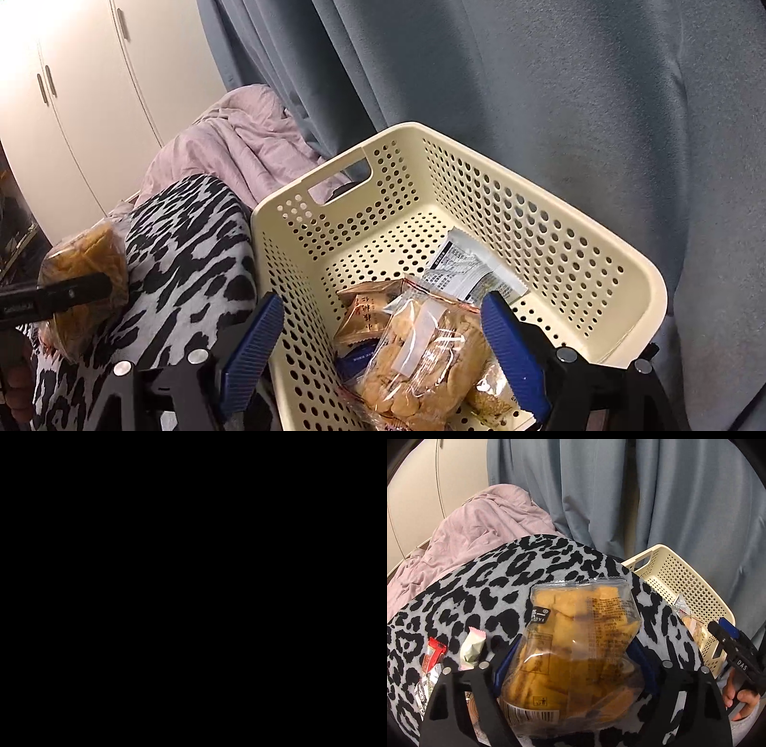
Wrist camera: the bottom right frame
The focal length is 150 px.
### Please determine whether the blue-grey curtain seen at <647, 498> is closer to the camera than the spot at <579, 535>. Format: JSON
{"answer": true}

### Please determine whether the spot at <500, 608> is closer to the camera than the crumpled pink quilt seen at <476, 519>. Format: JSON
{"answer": true}

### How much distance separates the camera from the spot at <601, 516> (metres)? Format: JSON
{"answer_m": 0.361}

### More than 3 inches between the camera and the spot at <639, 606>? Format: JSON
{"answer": true}

